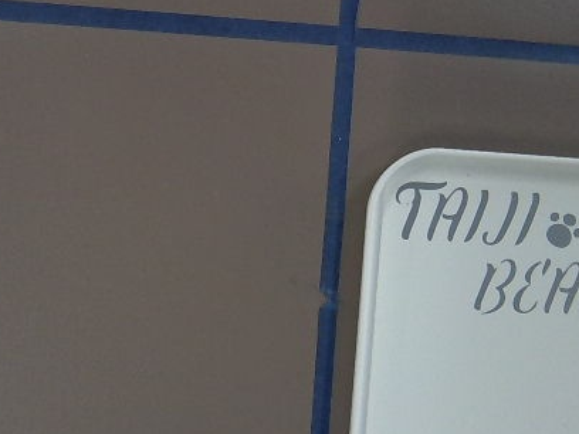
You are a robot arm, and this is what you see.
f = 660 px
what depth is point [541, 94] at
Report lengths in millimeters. 363 mm.
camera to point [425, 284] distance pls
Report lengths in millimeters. 358 mm.
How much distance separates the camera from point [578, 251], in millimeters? 372 mm.
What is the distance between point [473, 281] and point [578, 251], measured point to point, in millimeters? 60 mm.
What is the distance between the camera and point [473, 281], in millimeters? 363 mm.
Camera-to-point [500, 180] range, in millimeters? 361 mm.
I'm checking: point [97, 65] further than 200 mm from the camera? Yes.
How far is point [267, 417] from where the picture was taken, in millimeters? 351 mm.
